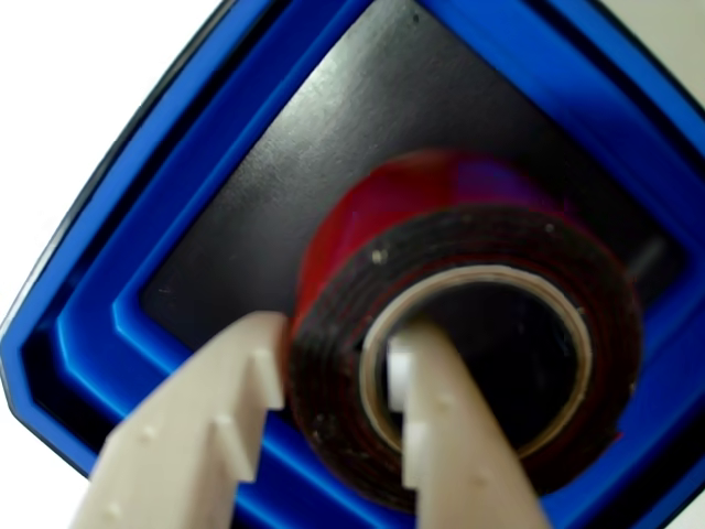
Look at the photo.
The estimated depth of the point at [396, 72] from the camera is 14.7 centimeters.
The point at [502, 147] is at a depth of 15.1 centimeters.
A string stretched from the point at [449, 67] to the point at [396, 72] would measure 2.9 centimeters.
